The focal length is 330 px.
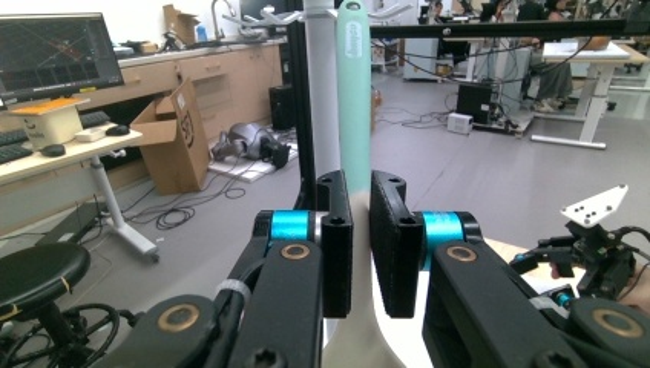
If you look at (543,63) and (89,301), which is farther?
(543,63)

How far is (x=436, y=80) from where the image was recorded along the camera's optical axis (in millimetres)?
5256

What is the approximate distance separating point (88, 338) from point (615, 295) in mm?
1424

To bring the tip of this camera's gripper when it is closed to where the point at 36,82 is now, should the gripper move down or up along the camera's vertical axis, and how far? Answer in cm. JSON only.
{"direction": "up", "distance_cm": 42.2}

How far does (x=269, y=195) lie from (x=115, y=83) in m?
1.030

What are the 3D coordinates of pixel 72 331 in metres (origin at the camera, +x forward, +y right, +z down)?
(1.079, -0.826, 0.484)

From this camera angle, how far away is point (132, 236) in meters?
1.695

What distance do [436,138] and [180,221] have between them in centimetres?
225.5

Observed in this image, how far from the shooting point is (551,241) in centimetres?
49.3

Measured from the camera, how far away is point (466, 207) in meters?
1.983

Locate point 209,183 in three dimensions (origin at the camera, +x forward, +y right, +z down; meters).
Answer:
(2.356, -0.822, -0.006)

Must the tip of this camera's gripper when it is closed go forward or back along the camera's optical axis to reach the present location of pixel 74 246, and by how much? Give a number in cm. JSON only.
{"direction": "forward", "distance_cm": 92.5}

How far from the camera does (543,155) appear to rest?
261.2cm

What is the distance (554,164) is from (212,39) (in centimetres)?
297.9

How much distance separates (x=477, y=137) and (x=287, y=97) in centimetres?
181.7

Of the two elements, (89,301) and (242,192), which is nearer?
(89,301)

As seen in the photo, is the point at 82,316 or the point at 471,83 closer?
the point at 82,316

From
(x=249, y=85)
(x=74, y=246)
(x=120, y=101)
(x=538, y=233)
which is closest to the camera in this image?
(x=74, y=246)

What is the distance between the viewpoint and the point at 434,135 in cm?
312.7

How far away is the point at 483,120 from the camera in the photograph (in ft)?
10.320

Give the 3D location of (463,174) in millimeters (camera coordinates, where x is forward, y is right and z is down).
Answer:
(2384, 993, -72)

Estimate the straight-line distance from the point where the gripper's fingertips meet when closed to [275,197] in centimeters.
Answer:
205.2

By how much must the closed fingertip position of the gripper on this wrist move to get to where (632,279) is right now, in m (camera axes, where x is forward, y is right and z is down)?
(0.291, 0.366, 0.110)

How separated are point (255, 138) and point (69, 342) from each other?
174.1 centimetres

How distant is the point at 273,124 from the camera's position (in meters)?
3.326

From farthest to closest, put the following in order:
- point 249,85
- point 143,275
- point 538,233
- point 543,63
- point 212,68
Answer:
1. point 543,63
2. point 249,85
3. point 212,68
4. point 538,233
5. point 143,275

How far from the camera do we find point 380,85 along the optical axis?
205.91 inches
